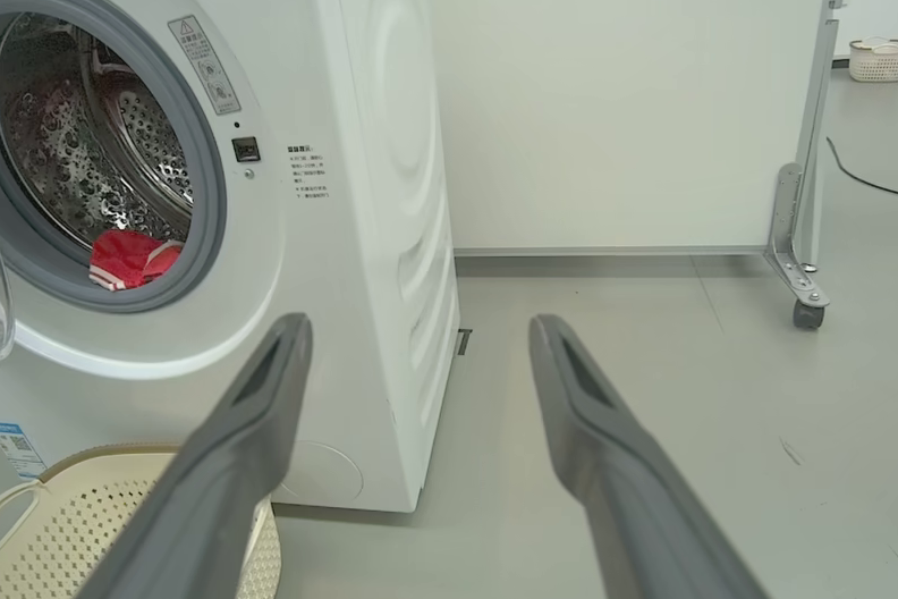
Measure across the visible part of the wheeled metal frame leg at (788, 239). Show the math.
Physical size ≈ 25.9 cm
Edge pixels: (777, 179), (806, 328)
Apparent size = sqrt((806 - 777)^2 + (328 - 179)^2) = 152 px
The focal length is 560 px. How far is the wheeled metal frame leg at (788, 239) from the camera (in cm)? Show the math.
Distance from the camera = focal length * physical size / apparent size = 560 * 25.9 / 152 = 95.4 cm
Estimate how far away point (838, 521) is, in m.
0.609
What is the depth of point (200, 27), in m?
0.434
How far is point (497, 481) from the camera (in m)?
0.728
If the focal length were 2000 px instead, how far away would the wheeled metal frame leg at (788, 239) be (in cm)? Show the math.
Distance from the camera = focal length * physical size / apparent size = 2000 * 25.9 / 152 = 340.8 cm
